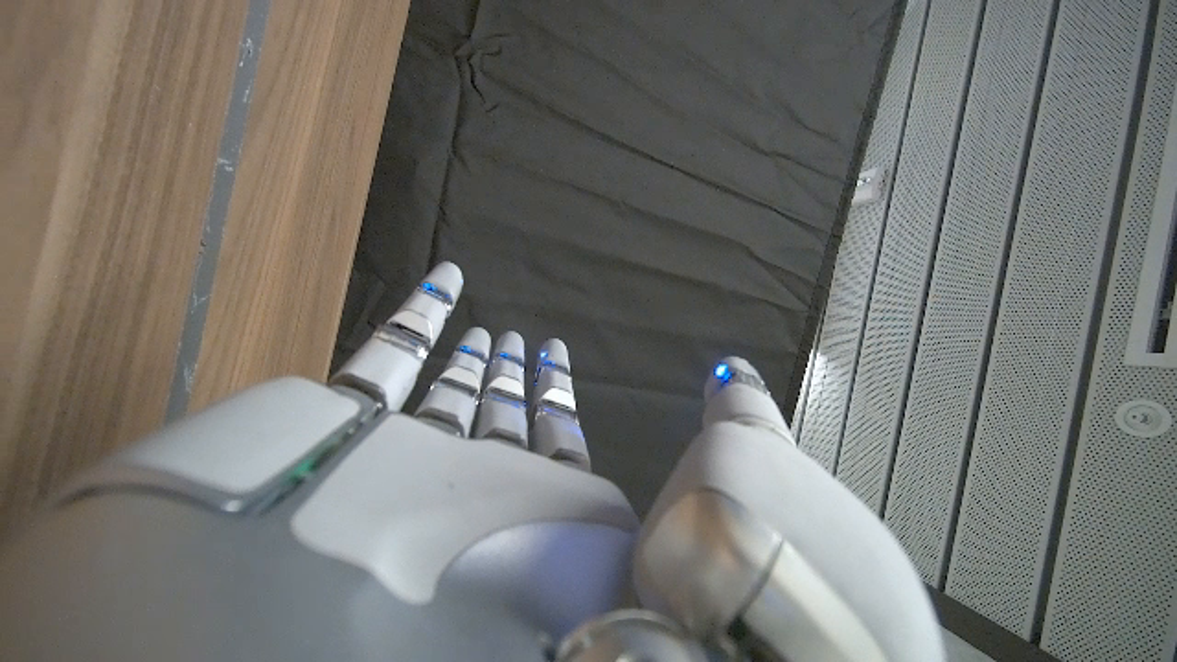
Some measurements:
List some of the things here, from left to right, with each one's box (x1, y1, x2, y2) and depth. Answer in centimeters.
- brown wooden panel: [189, 0, 408, 410]; 32.2 cm
- black fabric sheet: [337, 0, 897, 511]; 71.8 cm
- white perforated metal panel: [798, 0, 927, 471]; 160.9 cm
- white perforated metal panel: [837, 0, 982, 511]; 142.8 cm
- white perforated metal panel: [885, 0, 1054, 587]; 124.9 cm

